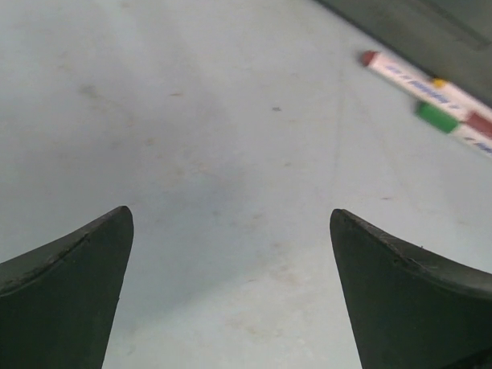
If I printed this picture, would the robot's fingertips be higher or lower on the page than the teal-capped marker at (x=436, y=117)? lower
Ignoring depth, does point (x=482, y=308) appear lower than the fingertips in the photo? yes
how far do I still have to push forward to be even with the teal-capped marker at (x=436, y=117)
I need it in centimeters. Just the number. 12.1
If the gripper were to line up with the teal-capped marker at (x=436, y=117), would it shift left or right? right
